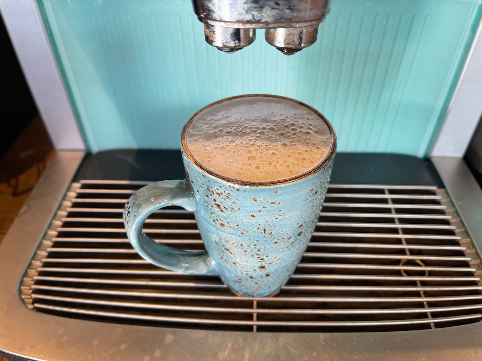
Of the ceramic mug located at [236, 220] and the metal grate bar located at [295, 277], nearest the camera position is the ceramic mug.
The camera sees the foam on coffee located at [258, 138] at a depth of 0.31 m.
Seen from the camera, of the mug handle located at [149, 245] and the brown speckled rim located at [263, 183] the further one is the mug handle.
